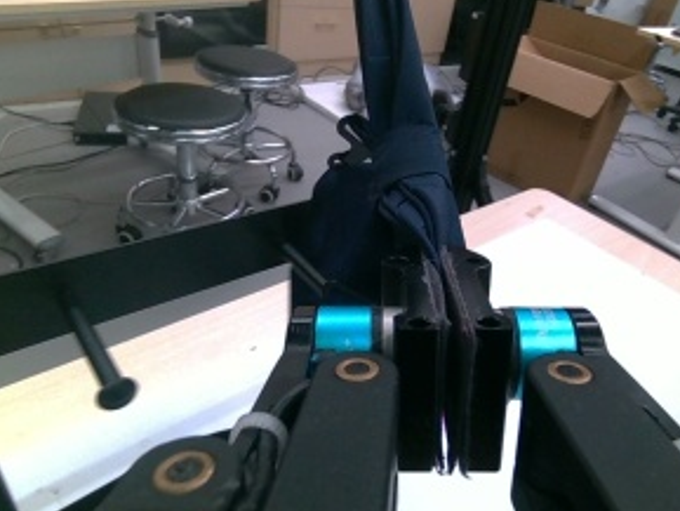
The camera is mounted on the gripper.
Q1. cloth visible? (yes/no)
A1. yes

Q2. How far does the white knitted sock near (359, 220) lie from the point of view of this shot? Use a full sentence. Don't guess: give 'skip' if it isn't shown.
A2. skip

